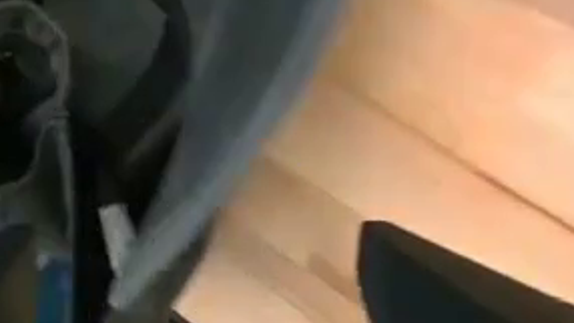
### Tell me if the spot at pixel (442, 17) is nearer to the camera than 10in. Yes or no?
yes

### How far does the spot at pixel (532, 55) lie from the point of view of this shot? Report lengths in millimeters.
The depth is 169mm.

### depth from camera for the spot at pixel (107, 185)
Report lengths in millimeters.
It's 206mm away.

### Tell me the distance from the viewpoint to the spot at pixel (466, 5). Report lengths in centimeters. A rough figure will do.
Somewhere near 17cm.

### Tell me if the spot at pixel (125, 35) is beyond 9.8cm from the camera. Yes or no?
yes

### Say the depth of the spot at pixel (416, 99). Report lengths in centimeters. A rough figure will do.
Approximately 19cm.

